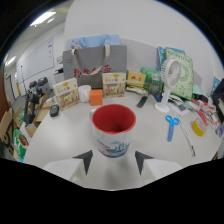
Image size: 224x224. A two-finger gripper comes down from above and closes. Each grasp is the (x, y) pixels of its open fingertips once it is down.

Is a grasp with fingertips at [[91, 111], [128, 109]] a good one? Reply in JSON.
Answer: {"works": false, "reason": "misses"}

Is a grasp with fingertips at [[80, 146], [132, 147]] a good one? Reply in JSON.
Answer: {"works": false, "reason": "slips"}

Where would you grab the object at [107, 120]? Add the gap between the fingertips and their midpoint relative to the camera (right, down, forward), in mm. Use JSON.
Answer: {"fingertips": [[91, 127], [136, 127]], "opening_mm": 90, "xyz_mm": [3, 29, 168]}

